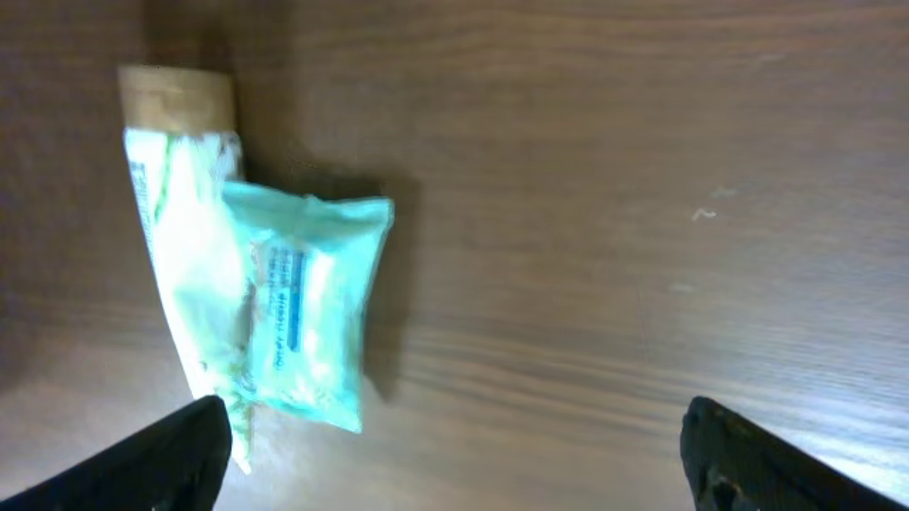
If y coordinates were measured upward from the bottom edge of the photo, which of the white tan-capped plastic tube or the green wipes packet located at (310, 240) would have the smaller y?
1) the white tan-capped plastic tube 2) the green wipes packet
2)
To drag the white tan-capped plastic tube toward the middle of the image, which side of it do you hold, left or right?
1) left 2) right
2)
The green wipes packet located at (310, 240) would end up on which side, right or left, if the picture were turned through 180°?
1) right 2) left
1)
